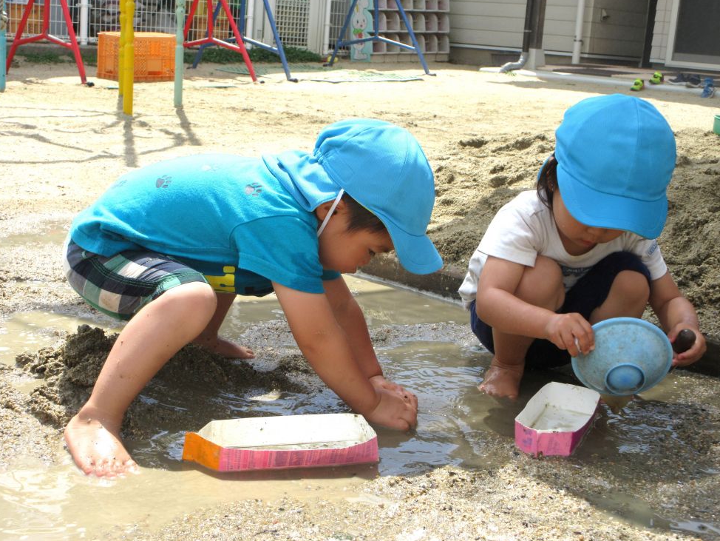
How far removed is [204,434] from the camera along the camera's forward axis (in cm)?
184

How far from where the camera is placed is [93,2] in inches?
403

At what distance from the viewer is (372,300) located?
3188 mm

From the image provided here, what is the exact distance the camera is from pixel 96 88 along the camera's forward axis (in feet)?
25.1

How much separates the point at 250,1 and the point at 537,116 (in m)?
5.22

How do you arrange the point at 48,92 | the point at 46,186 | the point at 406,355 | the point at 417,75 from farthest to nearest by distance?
the point at 417,75, the point at 48,92, the point at 46,186, the point at 406,355

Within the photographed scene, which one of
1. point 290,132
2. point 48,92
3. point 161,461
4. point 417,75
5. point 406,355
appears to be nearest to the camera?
point 161,461

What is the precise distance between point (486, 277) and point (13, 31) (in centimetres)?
897

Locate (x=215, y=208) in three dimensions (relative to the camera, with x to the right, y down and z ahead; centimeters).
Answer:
(-35, -15, 207)

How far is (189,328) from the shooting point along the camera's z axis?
192 cm

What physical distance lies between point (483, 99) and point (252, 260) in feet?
22.3

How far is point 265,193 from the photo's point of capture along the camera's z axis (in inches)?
80.8

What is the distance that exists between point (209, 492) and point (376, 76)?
904 centimetres

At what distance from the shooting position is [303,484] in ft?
5.86

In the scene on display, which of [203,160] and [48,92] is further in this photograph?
[48,92]

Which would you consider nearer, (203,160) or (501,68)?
(203,160)

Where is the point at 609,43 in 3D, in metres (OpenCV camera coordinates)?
(3.84, -3.49, 12.98)

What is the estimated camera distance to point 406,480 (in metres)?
1.82

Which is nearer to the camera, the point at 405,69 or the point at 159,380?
the point at 159,380

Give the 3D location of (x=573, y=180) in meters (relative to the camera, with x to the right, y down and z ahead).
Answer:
(0.53, -0.22, 2.11)

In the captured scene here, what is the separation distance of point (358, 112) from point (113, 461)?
5.66 meters

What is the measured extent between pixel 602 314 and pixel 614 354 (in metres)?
0.34

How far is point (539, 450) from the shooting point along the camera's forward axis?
198 cm
